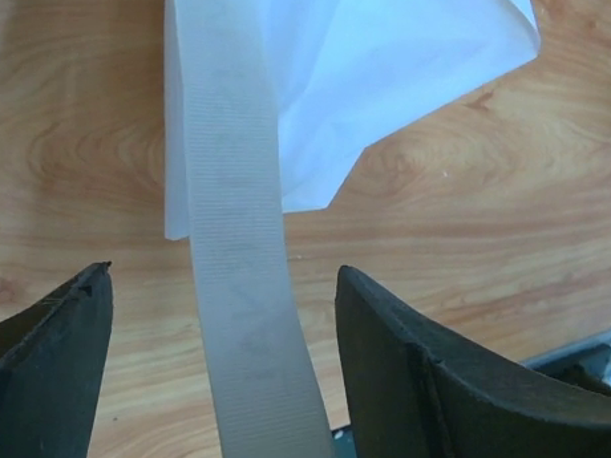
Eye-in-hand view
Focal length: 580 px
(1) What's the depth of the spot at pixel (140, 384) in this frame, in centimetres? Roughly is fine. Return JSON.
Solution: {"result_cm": 24}
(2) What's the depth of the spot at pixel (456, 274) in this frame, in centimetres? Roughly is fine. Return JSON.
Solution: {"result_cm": 38}
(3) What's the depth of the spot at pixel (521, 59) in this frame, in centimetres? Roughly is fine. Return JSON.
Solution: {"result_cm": 21}
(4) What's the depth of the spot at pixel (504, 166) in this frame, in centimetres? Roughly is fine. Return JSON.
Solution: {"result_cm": 37}
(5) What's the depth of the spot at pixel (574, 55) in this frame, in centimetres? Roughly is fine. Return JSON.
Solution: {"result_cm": 38}
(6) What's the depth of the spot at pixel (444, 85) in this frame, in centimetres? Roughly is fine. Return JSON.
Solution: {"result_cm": 20}
